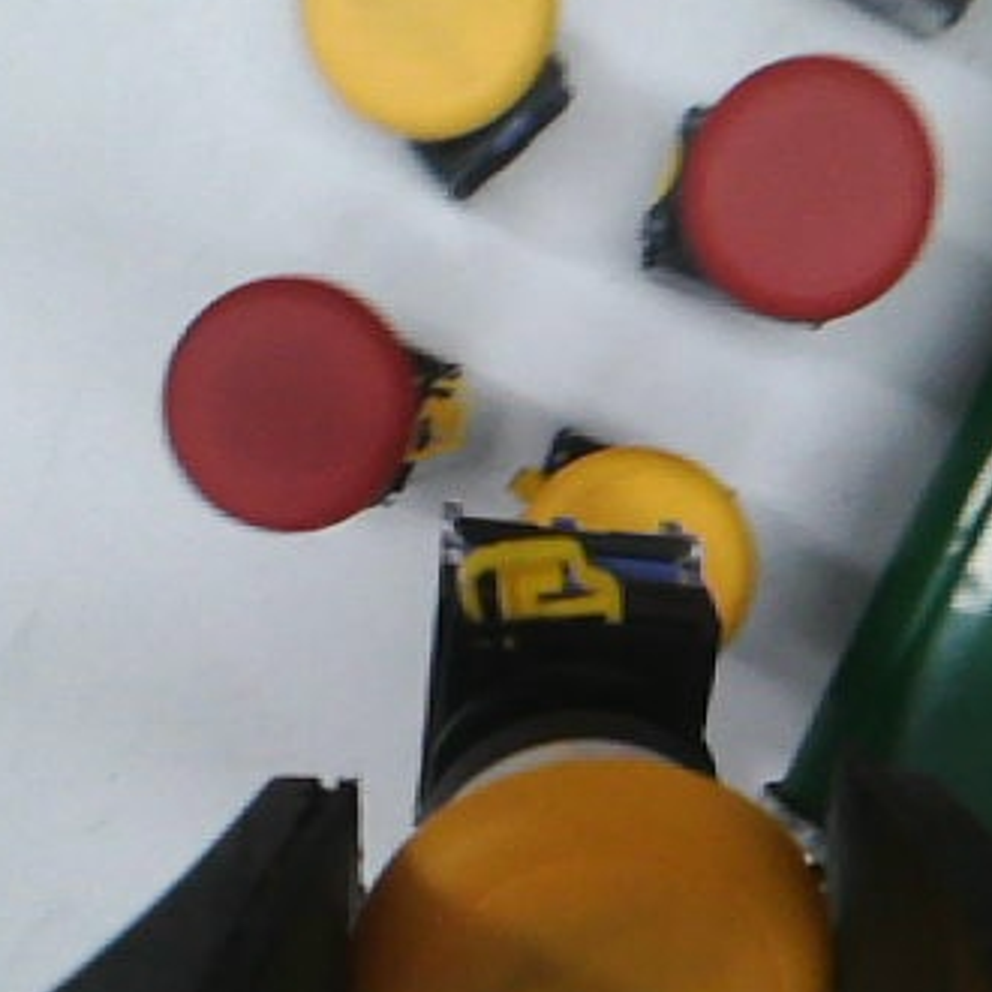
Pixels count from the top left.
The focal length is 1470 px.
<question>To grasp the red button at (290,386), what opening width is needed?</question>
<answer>The physical width of the red button at (290,386) comes out to 3.8 cm.</answer>
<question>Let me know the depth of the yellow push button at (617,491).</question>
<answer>Seen from the camera, the yellow push button at (617,491) lies at a depth of 22.4 cm.</answer>
